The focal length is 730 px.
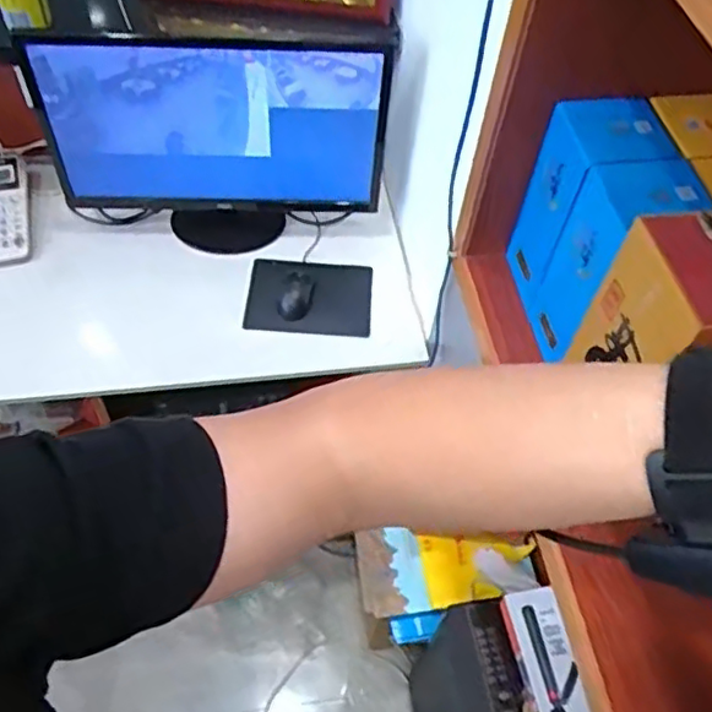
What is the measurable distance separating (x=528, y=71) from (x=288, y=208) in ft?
2.292

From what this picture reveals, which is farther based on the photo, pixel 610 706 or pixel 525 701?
pixel 525 701

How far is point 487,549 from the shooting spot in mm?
1516

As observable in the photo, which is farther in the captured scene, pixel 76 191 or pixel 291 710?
pixel 291 710

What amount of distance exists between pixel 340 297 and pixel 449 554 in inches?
24.82

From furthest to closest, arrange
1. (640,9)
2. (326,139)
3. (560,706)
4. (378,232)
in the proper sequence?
1. (378,232)
2. (326,139)
3. (560,706)
4. (640,9)

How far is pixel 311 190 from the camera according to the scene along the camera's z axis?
1.349 metres

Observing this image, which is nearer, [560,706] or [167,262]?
[560,706]

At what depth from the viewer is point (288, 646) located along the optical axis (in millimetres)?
1707

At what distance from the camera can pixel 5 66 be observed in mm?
1314

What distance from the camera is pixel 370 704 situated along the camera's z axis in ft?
5.509

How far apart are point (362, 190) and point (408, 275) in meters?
0.179

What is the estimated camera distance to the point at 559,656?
1117 millimetres

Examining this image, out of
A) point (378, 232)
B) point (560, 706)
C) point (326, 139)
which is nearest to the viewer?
point (560, 706)

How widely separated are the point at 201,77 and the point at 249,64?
150mm

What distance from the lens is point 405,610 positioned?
1.480m

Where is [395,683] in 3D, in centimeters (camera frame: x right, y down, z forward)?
(8.8, 73.9, 168.2)

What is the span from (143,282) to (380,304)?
49.2 centimetres

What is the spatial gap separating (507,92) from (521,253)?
0.205 metres

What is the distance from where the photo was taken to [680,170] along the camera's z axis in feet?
2.385

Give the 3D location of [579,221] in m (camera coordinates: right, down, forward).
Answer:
(0.231, -0.140, 0.763)

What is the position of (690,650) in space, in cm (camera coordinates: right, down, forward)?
(29.5, 26.0, 66.4)

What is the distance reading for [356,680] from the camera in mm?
1691
